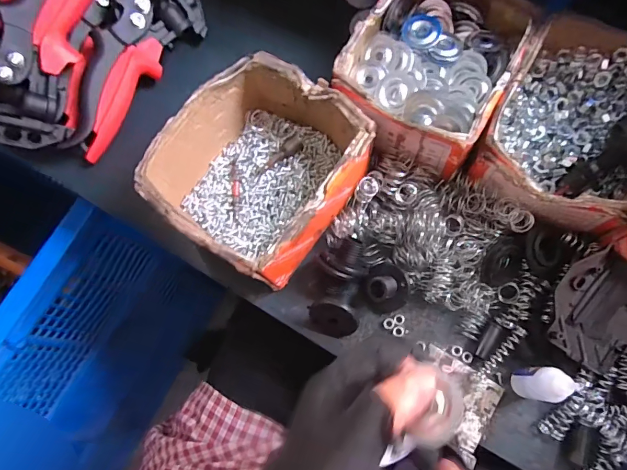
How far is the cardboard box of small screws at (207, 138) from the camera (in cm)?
33.6
